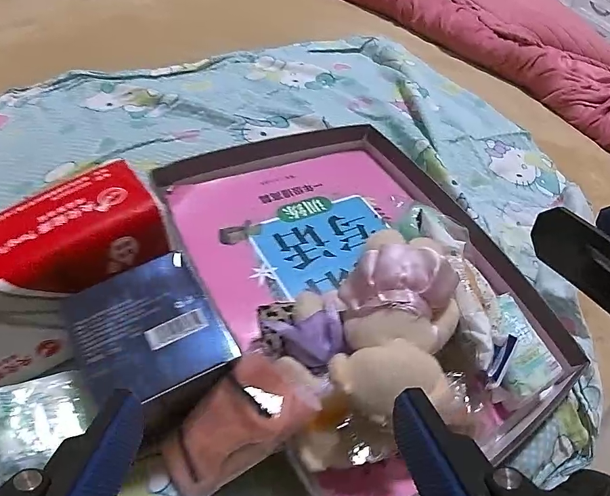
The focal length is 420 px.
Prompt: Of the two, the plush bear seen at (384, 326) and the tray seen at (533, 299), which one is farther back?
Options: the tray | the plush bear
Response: the tray

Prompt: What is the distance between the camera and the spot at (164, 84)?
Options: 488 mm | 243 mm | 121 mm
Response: 488 mm

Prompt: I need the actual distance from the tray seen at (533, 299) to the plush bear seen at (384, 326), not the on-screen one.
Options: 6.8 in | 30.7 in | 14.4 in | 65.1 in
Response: 6.8 in

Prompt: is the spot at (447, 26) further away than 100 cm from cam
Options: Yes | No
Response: No

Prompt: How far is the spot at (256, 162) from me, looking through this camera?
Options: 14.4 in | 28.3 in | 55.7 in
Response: 14.4 in

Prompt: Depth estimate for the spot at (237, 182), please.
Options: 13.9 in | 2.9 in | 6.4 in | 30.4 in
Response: 13.9 in

